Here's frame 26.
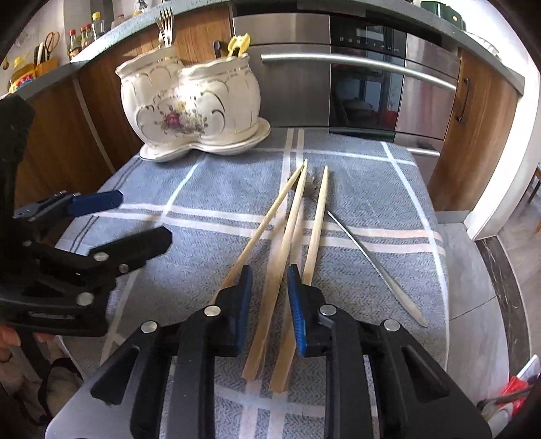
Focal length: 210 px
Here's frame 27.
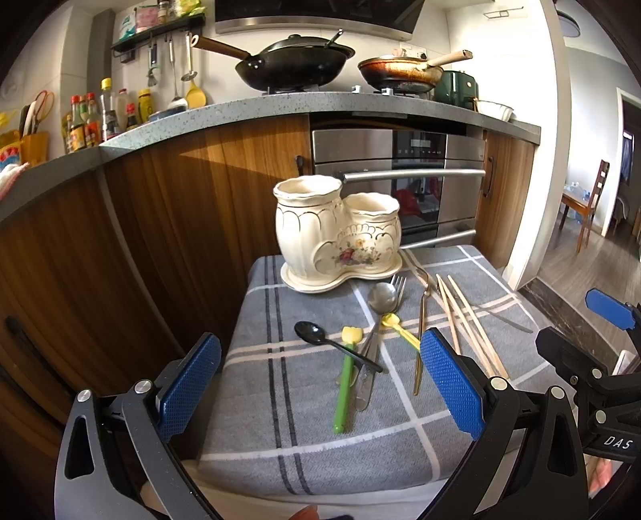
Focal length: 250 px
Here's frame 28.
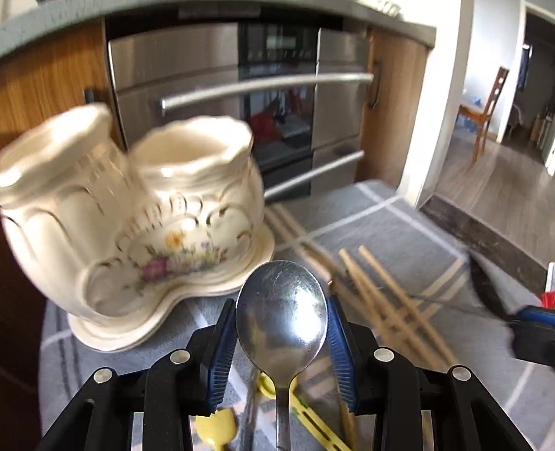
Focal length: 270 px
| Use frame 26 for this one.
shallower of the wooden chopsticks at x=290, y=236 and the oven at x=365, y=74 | wooden chopsticks |
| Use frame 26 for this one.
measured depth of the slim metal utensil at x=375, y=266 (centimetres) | 13.1 |
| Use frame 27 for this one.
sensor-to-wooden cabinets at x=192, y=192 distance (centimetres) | 45.0 |
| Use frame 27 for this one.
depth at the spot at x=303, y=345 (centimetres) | 28.0 |
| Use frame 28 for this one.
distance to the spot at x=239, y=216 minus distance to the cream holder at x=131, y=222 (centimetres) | 3.1 |
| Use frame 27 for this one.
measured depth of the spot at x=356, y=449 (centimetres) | 17.2 |
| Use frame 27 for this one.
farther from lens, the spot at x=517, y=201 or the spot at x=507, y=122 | spot at x=517, y=201 |
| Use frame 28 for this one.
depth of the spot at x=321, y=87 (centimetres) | 52.1 |
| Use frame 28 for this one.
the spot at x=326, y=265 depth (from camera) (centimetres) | 23.2 |
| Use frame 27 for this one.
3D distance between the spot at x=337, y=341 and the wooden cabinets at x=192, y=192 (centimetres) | 41.1 |
